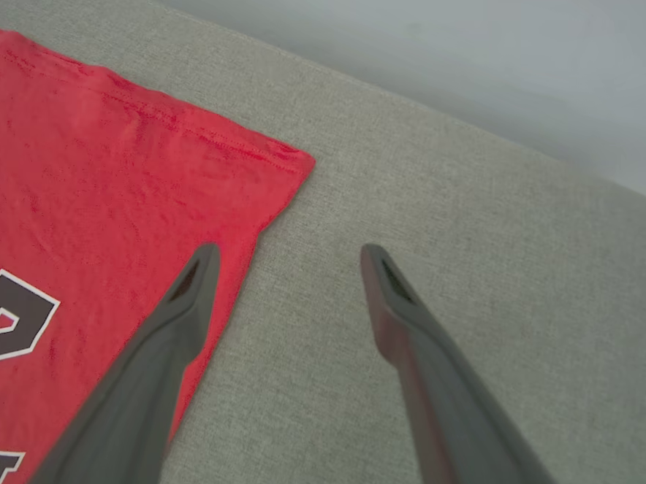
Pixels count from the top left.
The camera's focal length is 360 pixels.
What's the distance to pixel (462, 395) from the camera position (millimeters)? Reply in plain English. The camera is separated from pixel (462, 395) by 67 millimeters.
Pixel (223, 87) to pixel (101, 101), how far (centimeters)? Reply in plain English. Between pixel (223, 87) and pixel (101, 101), the distance is 8.2 centimeters.
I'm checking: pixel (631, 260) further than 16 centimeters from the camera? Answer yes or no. Yes.
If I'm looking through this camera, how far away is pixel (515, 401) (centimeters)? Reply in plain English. The depth of pixel (515, 401) is 22.6 centimeters.
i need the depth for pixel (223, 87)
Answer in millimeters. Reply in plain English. Looking through the camera, pixel (223, 87) is about 239 millimeters away.
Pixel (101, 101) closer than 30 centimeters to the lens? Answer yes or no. Yes.
